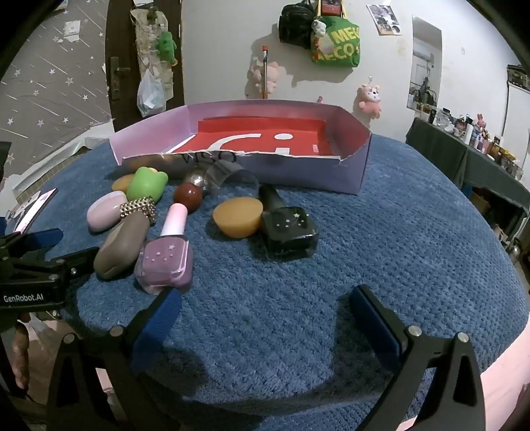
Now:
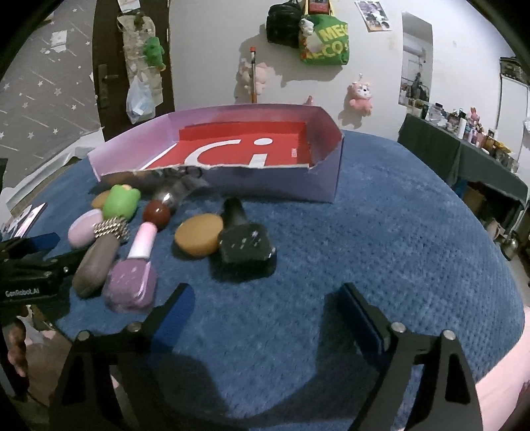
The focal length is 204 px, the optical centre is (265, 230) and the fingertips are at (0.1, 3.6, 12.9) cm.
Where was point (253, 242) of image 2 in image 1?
[297, 222]
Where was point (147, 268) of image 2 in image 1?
[185, 245]
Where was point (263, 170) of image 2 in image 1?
[296, 159]
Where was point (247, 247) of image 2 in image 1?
[292, 227]
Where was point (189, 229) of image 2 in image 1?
[228, 210]
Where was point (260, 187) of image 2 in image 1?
[291, 177]
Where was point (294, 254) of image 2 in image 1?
[329, 237]
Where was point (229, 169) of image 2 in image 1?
[263, 156]
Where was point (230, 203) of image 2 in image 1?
[265, 188]
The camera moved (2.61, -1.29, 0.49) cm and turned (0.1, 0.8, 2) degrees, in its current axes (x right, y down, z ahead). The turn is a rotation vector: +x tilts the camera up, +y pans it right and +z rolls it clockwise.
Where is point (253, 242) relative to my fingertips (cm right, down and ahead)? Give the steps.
In image 1: (297, 222)
Lens distortion: small
Without the rotation = (297, 222) rotated by (-0.1, -0.8, -2) degrees = (294, 221)
Disparity in x = 294 - 253 = 41 px
Pixels from centre = 294 - 265 = 29 px
Depth = (focal length * move right - pixels from centre * move ahead) / disparity = (204 * 2.61 - 29 * 0.49) / 41 = (532.44 - 14.21) / 41 = 518.23 / 41 = 12.6 cm
Right of the camera = (x - centre x) * depth / focal length = (253 - 265) * 12.6 / 204 = -0.7 cm
Down from the camera = (y - centre y) * depth / focal length = (242 - 230) * 12.6 / 204 = 0.7 cm
Offset = (right, down, depth) - fingertips = (-0.7, 0.7, 12.6) - (0.1, 3.6, 12.9) = (-0.8, -2.9, -0.3) cm
Between the fingers? no
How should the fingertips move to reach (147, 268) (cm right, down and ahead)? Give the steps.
In image 1: (185, 245)
Lens distortion: too large to triangulate
Depth ≈ 11.5 cm
Right of the camera ≈ -7.7 cm
Down from the camera ≈ 2.5 cm
Offset = (right, down, depth) - fingertips = (-7.7, 2.5, 11.5) - (0.1, 3.6, 12.9) = (-7.8, -1.1, -1.4) cm
Between the fingers? no
